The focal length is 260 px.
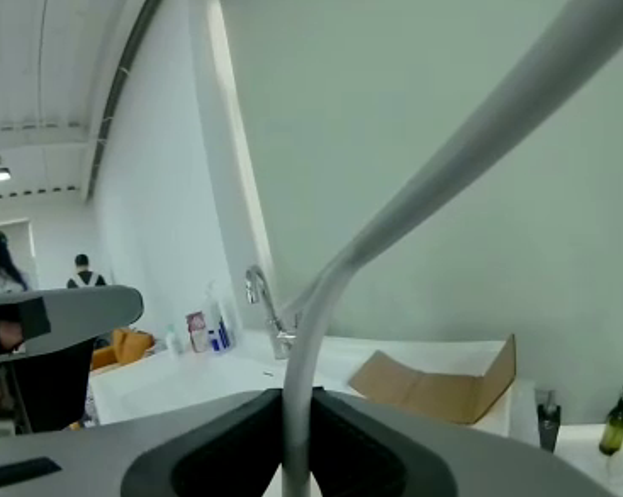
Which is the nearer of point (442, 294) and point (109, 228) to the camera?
point (442, 294)

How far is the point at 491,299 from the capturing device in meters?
0.533

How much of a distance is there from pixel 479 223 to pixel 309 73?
0.680m

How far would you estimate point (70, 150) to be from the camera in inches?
92.99

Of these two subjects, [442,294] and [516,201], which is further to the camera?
[442,294]

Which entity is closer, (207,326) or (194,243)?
(207,326)

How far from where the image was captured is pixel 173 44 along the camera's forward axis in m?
1.004

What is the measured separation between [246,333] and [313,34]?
103.5 centimetres

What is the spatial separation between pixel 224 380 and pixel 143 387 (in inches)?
9.79

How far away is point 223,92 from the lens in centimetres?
97.8

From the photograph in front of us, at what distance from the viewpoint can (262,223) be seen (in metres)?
0.982

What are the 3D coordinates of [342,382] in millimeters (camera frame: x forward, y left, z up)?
(472, -62, -265)

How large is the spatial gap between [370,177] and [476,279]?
375mm

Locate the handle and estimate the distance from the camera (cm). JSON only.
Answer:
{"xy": [297, 397], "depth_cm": 8.7}

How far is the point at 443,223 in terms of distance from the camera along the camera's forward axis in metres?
0.585

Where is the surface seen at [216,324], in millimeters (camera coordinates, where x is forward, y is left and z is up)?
(794, 314, -253)

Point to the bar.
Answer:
[499, 107]

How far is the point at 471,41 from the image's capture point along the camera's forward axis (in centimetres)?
46.0

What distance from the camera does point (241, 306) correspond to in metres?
0.871
